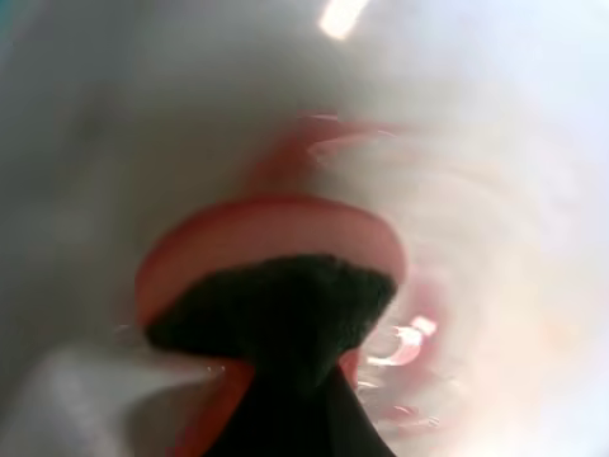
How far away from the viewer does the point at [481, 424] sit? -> About 11.2 centimeters
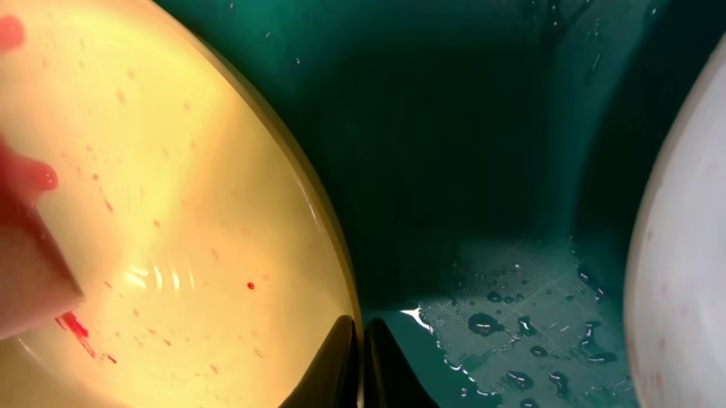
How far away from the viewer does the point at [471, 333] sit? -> About 9.9 centimeters
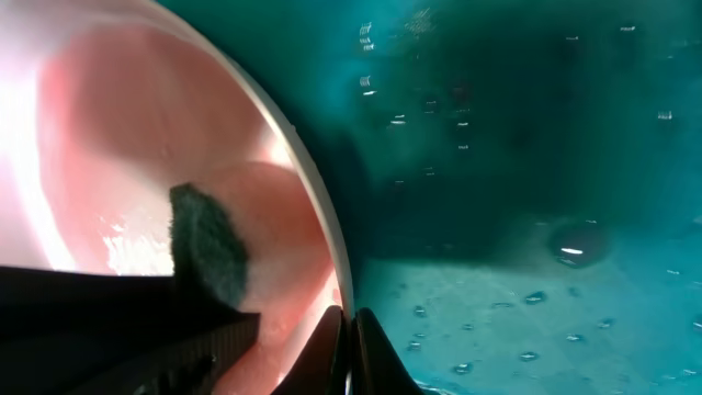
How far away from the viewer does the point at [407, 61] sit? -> About 8.8 centimeters
